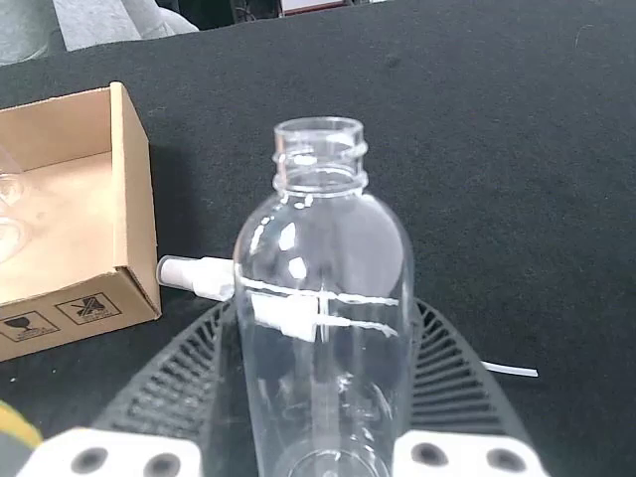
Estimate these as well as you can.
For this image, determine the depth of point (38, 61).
39 cm
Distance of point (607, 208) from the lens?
25 cm
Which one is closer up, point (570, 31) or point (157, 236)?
point (157, 236)
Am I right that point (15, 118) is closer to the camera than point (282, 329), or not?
no
